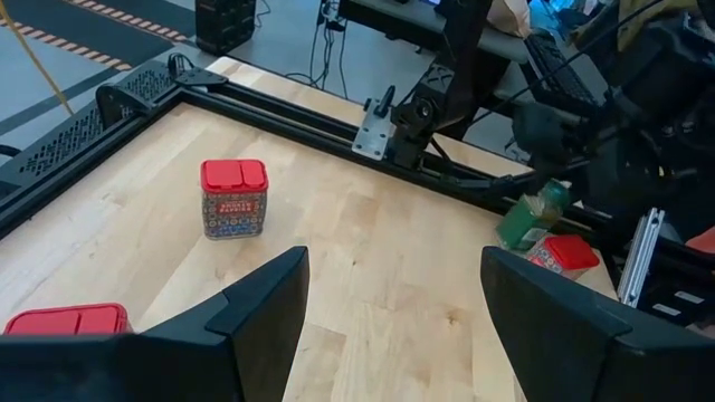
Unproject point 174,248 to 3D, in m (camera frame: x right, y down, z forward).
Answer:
(-0.200, 0.047, 0.388)

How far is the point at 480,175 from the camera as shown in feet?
2.01

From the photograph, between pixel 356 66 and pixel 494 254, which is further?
pixel 356 66

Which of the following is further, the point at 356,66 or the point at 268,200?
the point at 356,66

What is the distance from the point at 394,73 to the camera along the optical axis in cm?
276.5

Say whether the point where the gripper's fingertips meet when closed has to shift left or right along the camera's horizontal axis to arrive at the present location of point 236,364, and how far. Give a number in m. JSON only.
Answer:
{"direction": "left", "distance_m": 0.031}

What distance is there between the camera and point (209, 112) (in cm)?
56.7

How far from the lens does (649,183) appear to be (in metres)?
0.34

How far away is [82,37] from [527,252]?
2.69 metres

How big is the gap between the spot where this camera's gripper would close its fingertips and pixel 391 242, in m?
0.37

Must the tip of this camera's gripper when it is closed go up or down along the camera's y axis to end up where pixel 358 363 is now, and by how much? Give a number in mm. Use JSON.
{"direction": "down", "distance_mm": 137}

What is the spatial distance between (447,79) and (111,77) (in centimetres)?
211.9

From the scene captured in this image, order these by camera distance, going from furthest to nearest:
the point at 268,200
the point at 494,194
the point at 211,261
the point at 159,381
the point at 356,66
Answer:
the point at 356,66
the point at 494,194
the point at 268,200
the point at 211,261
the point at 159,381

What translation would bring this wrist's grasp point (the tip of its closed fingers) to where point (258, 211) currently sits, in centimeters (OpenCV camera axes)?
(-12.4, -1.1, 29.6)

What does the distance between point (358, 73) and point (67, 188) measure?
2408 millimetres

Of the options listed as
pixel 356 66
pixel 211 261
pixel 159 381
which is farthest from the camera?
pixel 356 66

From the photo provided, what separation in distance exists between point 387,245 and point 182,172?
0.28m

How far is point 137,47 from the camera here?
218.9 cm

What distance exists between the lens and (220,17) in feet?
7.32

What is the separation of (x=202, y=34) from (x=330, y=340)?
8.111 feet

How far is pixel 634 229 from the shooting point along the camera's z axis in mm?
553

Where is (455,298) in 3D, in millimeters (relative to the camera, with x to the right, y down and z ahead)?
(116, 115, 442)

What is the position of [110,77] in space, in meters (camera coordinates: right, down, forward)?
(-1.342, -0.681, 1.919)

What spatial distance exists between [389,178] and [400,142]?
2.40 inches

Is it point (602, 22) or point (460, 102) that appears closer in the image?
point (460, 102)

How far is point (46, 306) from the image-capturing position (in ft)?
1.03

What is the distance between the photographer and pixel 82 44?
207.0 cm
